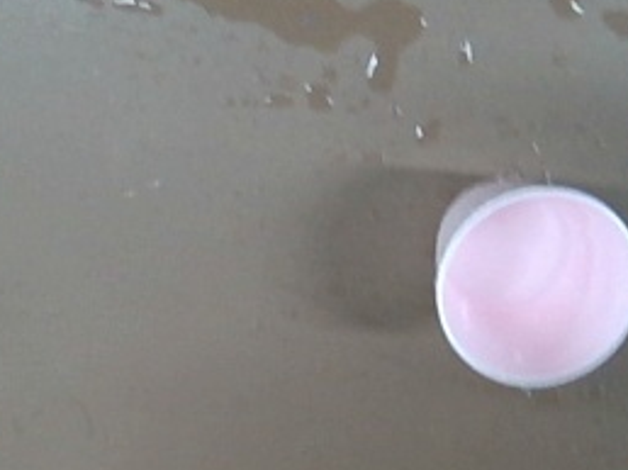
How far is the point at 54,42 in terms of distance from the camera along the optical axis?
1.371 feet

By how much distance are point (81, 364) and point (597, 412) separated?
9.95 inches

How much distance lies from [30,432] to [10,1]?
0.199m

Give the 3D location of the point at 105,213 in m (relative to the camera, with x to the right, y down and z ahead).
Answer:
(-0.094, -0.009, 0.434)

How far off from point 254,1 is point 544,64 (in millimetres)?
126

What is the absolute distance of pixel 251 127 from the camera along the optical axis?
42.5 centimetres

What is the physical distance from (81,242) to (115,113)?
2.39 inches

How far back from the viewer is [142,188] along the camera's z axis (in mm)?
432

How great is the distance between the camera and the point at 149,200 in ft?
1.420

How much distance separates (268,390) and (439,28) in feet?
0.597

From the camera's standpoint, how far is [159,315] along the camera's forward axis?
0.445 meters

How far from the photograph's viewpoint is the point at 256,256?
1.439 feet

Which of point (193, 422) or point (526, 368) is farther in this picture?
point (193, 422)

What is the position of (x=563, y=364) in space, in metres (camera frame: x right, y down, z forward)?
(0.098, 0.051, 0.365)

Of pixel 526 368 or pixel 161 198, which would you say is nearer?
pixel 526 368

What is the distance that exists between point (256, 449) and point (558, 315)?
6.62 inches

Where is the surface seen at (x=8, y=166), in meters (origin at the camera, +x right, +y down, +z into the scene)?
(-0.136, -0.029, 0.429)

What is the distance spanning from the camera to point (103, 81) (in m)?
0.421

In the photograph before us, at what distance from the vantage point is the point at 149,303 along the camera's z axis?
443mm

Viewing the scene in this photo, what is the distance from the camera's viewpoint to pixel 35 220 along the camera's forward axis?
0.435m
